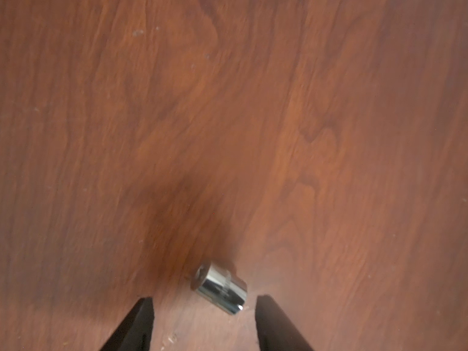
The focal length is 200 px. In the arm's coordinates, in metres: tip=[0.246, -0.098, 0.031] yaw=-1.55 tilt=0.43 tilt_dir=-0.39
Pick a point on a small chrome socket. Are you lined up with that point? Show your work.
Small chrome socket: at (221, 288)
Where the gripper would land: (205, 297)
Offset right in the image ≈ 0.008 m
Offset up in the image ≈ 0.004 m
Image right, in the arm's axes = (cos(yaw), sin(yaw)) = (cos(-1.55), sin(-1.55)) = (0.021, -1.000)
Image up, in the arm's axes = (-sin(yaw), cos(yaw)) = (1.000, 0.021)
Move = offset right · image right + offset up · image up = 0.008 · (0.021, -1.000) + 0.004 · (1.000, 0.021) = (0.004, -0.008) m
Goal = tip + move = (0.246, -0.098) + (0.004, -0.008) = (0.250, -0.106) m
Distance to move = √(0.004² + (-0.008)²) = 0.009 m
Lined up (within 0.02 m)? 0.009 < 0.02, so yes
